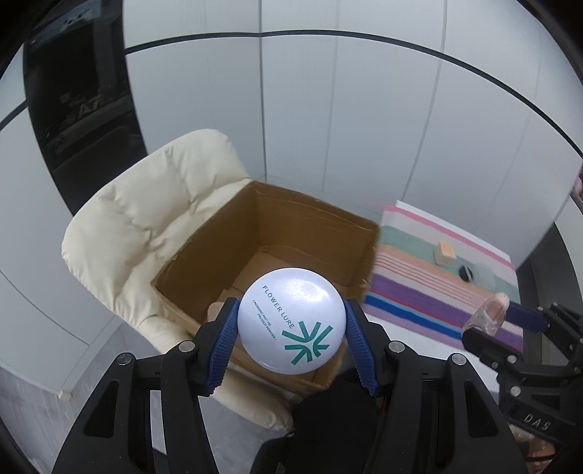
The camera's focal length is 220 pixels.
[request] What is the distance between the camera and the point at (137, 226)?
[reply] about 397 mm
[request] Estimate how far from the lens the point at (143, 109) is.
[reply] about 563 mm
[request] Pick the nearer of the point at (285, 350) and the point at (255, 126).
[reply] the point at (285, 350)
[request] Report the depth value at the point at (269, 162).
[reply] about 1400 mm
[request] The point at (304, 108) is how far from the camera?
[reply] about 1018 mm
[request] Could you work out the distance between the point at (137, 226) and the point at (177, 217)?
[reply] about 115 mm
